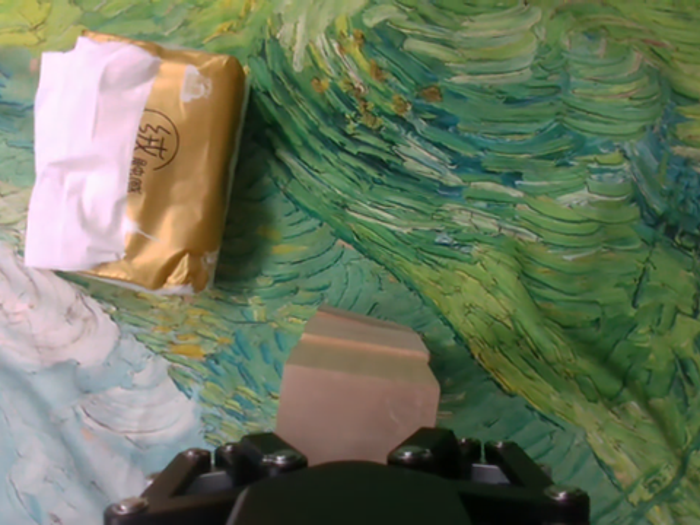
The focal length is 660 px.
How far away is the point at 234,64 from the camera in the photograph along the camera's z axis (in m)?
0.36

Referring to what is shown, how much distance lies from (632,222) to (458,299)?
120 millimetres

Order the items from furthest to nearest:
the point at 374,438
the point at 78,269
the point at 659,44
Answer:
the point at 659,44 > the point at 78,269 > the point at 374,438

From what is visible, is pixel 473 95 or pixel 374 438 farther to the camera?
pixel 473 95

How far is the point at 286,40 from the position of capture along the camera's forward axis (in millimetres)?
415

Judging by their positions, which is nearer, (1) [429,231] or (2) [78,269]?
(2) [78,269]

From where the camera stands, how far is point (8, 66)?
41.3 centimetres

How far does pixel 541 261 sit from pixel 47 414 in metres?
0.32

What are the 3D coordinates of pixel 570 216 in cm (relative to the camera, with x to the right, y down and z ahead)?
(13.9, -2.9, 41.4)

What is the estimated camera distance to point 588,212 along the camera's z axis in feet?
1.36

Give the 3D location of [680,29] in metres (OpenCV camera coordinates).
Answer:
(0.209, -0.147, 0.414)

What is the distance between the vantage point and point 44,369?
41.7 centimetres

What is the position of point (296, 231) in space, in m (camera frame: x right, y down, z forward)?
(-0.034, -0.020, 0.415)

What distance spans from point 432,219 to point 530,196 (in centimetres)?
6.4

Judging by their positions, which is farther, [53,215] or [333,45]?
[333,45]

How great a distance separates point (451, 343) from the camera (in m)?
0.42

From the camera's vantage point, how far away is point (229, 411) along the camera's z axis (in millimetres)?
417

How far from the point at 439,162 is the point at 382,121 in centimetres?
4.4

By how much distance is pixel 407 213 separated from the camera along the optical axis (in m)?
0.41

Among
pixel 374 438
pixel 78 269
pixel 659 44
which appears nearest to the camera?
pixel 374 438

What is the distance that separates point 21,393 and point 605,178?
0.39 m

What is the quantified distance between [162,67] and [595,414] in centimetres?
33.0

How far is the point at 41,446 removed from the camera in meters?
0.42
